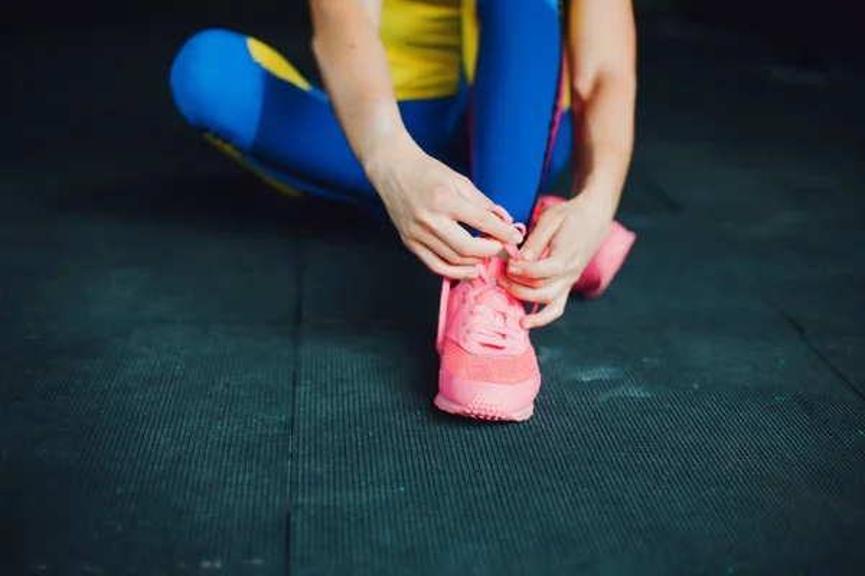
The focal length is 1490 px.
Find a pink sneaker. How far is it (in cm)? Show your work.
Pixel: (486, 347)
Edges: (489, 419), (493, 210)
Size in the image = sqrt((493 - 489)**2 + (419 - 210)**2) = 209 px
True size ~ 19.0 cm
Distance from the camera = focal length * true size / size in the image = 1490 * 19.0 / 209 = 135.5 cm
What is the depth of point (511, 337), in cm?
136.6
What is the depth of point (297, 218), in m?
1.851
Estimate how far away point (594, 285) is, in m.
1.604
